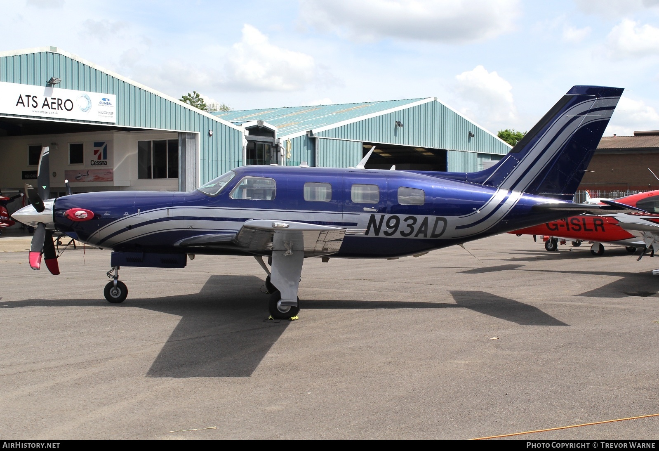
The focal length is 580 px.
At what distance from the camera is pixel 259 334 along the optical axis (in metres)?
8.50

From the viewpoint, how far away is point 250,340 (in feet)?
26.8

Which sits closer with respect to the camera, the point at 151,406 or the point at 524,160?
the point at 151,406

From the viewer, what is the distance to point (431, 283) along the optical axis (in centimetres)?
1380

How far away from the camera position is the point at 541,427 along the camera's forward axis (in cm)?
490

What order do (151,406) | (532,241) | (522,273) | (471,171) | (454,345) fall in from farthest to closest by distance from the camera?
(471,171) > (532,241) > (522,273) > (454,345) > (151,406)

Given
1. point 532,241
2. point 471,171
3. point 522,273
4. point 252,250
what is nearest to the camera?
point 252,250

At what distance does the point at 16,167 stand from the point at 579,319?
42118 mm

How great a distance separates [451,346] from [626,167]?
209 ft

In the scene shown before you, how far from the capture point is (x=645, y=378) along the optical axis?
639 centimetres

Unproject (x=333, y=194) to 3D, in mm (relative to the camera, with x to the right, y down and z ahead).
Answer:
(71, -564, 10625)

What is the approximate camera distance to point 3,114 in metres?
25.2

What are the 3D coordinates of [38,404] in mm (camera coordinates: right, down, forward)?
(-2691, 1656, 5395)

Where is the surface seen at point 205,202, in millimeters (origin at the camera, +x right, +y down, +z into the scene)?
(-2223, -414, 10461)

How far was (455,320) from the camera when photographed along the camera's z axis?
9.62 meters

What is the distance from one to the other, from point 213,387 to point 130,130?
32881 mm

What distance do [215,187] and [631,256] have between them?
54.2 ft

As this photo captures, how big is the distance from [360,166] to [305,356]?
6.18 metres

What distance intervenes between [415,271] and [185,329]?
883 centimetres

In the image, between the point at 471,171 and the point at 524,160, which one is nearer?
the point at 524,160

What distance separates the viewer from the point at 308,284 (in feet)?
44.3

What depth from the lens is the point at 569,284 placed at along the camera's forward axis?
13.9m
